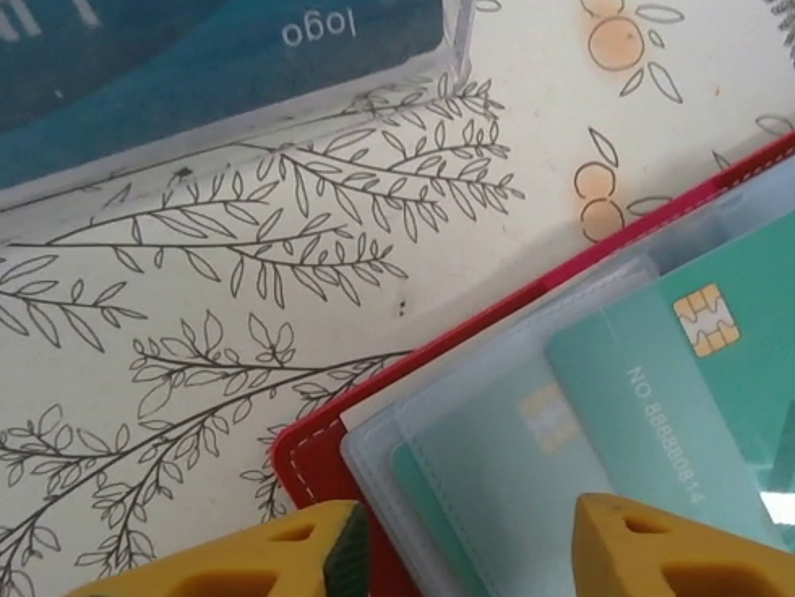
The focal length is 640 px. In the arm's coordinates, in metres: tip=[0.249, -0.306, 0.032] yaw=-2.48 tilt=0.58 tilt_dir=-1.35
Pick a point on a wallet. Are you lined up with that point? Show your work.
Wallet: pixel (713, 364)
Spot straight below the gripper: (447, 507)
Error right in the picture ≈ 0.046 m
Error up in the picture ≈ 0.023 m
Picture right, in the arm's axes = (cos(yaw), sin(yaw)) = (cos(-2.48), sin(-2.48)) = (-0.789, -0.614)
Picture up, in the arm's axes = (-sin(yaw), cos(yaw)) = (0.614, -0.789)
Move = error right · picture right + error up · picture up = 0.046 · (-0.789, -0.614) + 0.023 · (0.614, -0.789) = (-0.022, -0.046) m
Goal = tip + move = (0.249, -0.306) + (-0.022, -0.046) = (0.227, -0.352) m
Distance to move = √((-0.022)² + (-0.046)²) = 0.051 m
Lined up (within 0.02 m)? 0.051 ≥ 0.02, so no
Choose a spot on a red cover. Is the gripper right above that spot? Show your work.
Red cover: pixel (312, 469)
Spot straight below the gripper: (447, 507)
Error right in the picture ≈ -0.022 m
Error up in the picture ≈ 0.006 m
Picture right, in the arm's axes = (cos(yaw), sin(yaw)) = (cos(-2.48), sin(-2.48)) = (-0.789, -0.614)
Picture up, in the arm's axes = (-sin(yaw), cos(yaw)) = (0.614, -0.789)
Move = error right · picture right + error up · picture up = -0.022 · (-0.789, -0.614) + 0.006 · (0.614, -0.789) = (0.021, 0.009) m
Goal = tip + move = (0.249, -0.306) + (0.021, 0.009) = (0.270, -0.297) m
Distance to move = √(0.021² + 0.009²) = 0.023 m
Lined up (within 0.02 m)? 0.023 ≥ 0.02, so no
